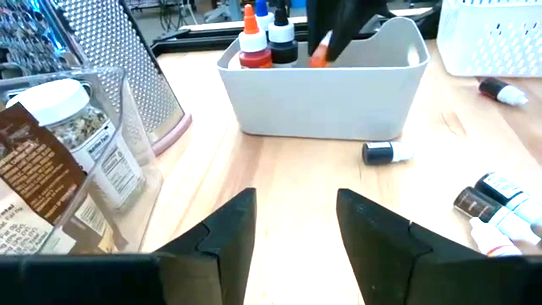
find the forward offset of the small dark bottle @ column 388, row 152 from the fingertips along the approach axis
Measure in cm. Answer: ~13cm
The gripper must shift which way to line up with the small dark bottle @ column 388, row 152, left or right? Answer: right
